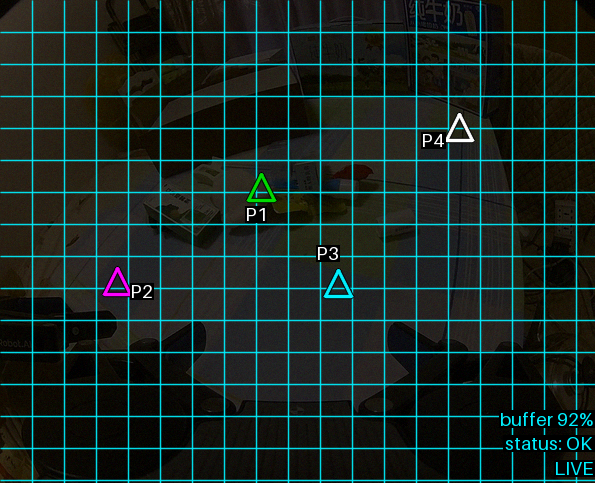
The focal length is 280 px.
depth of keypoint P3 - 0.308 m
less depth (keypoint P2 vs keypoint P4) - Keypoint P2
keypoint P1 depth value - 0.366 m
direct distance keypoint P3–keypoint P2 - 0.350 m
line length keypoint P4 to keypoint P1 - 0.434 m
